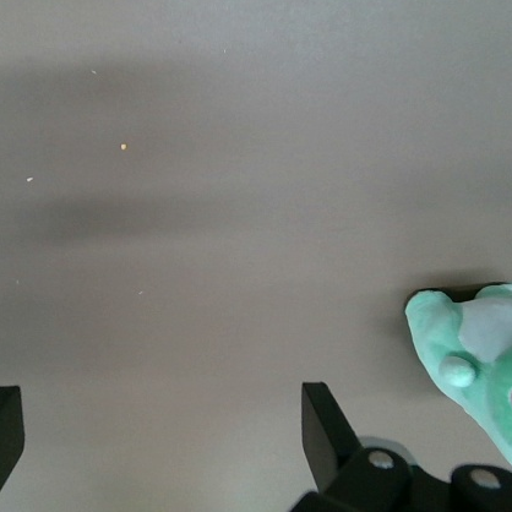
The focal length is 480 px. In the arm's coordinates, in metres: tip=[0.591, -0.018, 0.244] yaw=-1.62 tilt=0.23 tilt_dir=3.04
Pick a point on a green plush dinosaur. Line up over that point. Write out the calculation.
Green plush dinosaur: at (497, 349)
Where the gripper would land: (181, 192)
Error right in the picture ≈ 0.228 m
Error up in the picture ≈ -0.090 m
Picture right, in the arm's axes = (cos(yaw), sin(yaw)) = (cos(-1.62), sin(-1.62)) = (-0.049, -0.999)
Picture up, in the arm's axes = (-sin(yaw), cos(yaw)) = (0.999, -0.049)
Move = error right × picture right + error up × picture up = 0.228 × (-0.049, -0.999) + (-0.090) × (0.999, -0.049) = (-0.101, -0.223) m
Target = tip + move = (0.591, -0.018) + (-0.101, -0.223) = (0.490, -0.241) m
Distance to move = √((-0.101)² + (-0.223)²) = 0.245 m
Already lined up (within 0.02 m)? 0.245 ≥ 0.02, so no
